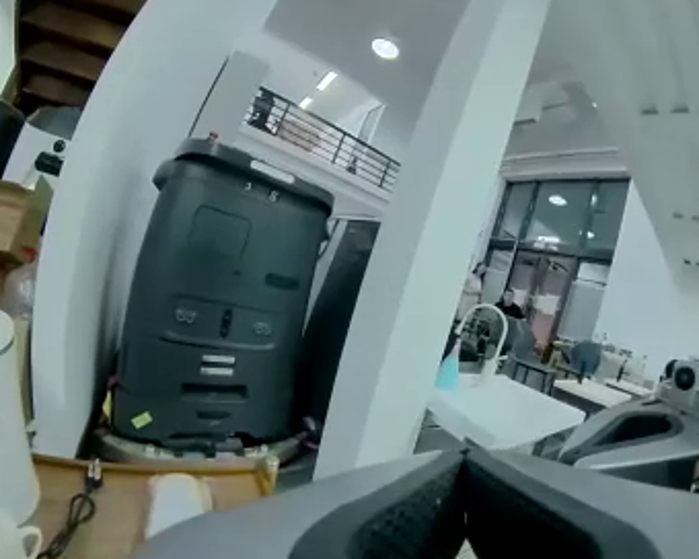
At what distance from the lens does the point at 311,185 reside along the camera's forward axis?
3.278ft

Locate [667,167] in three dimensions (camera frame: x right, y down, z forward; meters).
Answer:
(2.752, -1.153, 1.775)

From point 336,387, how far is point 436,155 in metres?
0.791

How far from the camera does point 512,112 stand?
2.873 feet

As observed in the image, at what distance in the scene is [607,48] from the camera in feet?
3.841

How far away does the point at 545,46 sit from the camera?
9.886 ft

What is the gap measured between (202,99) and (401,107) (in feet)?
15.629

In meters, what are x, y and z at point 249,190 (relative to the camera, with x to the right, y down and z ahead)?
(-0.302, -0.262, 0.955)

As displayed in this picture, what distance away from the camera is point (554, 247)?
5.617m

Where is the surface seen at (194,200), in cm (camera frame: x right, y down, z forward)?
(-44.4, -22.1, 89.6)

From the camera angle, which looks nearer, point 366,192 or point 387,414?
point 387,414

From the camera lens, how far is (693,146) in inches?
54.54

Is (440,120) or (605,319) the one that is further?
(605,319)

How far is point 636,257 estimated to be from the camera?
389.5cm

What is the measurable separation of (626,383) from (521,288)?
158.95 inches

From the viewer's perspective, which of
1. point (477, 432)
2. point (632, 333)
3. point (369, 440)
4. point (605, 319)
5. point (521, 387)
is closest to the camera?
point (477, 432)

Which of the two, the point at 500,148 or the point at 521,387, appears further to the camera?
the point at 521,387

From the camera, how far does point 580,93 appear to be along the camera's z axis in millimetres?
3492

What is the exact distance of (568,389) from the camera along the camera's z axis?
160.2cm

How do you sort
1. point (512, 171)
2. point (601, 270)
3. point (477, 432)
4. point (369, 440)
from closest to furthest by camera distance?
point (477, 432) < point (369, 440) < point (601, 270) < point (512, 171)

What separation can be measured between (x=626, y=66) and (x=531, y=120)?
4.009 meters

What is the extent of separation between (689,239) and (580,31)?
11.981 ft

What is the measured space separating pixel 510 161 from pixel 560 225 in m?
1.860
